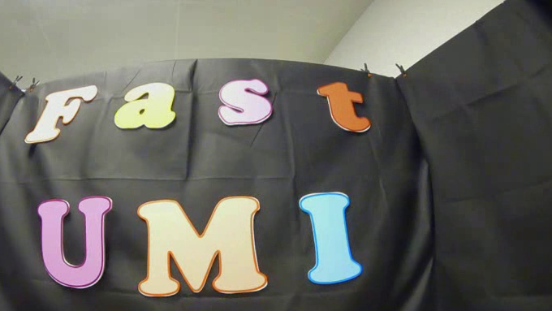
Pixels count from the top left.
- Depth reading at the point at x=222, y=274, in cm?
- Around 57.5 centimeters.
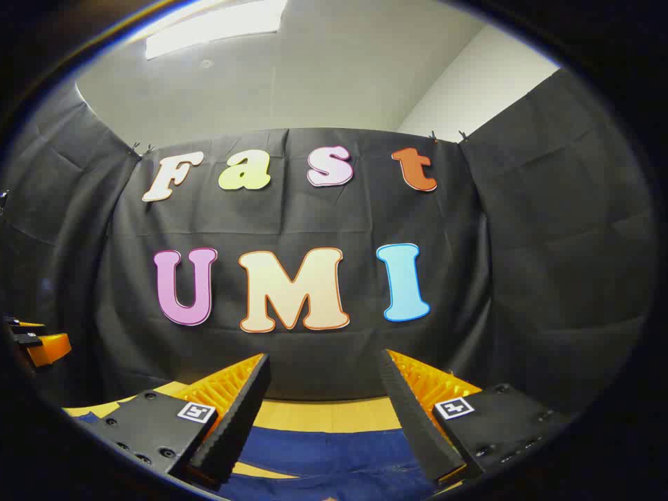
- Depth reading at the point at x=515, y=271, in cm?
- Around 67.2 centimeters.
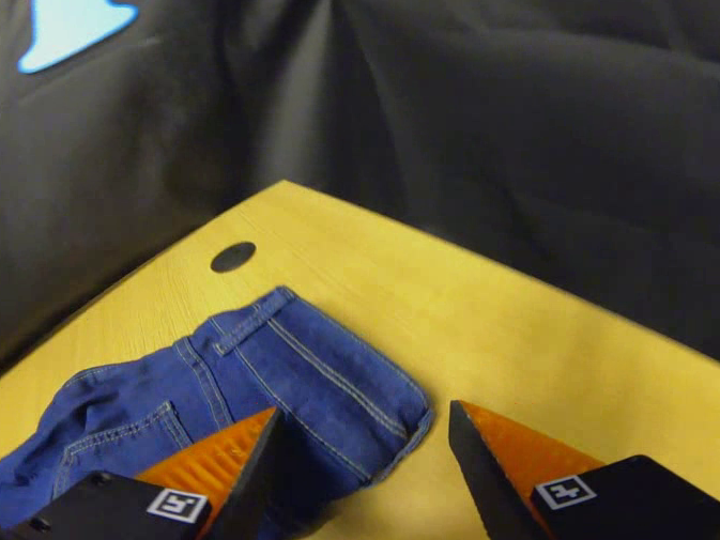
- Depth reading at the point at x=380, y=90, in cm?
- Around 53.6 centimeters.
